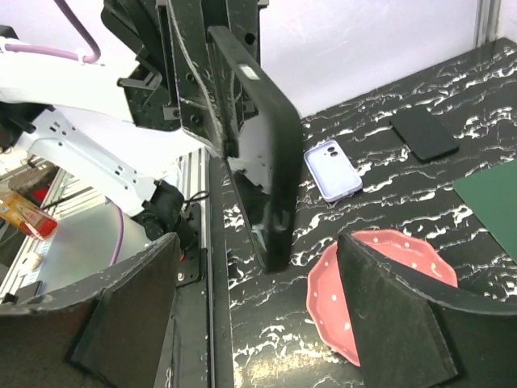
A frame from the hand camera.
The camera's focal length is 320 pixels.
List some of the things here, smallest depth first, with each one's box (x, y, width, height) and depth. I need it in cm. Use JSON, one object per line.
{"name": "pink polka dot plate", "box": [306, 230, 151, 136], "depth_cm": 45.1}
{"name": "green mat", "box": [453, 161, 64, 101], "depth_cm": 47.2}
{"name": "black smartphone", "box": [390, 106, 69, 56], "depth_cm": 59.2}
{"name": "lavender phone case", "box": [305, 140, 58, 62], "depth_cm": 60.7}
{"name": "orange bottle", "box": [0, 192, 57, 48], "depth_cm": 78.7}

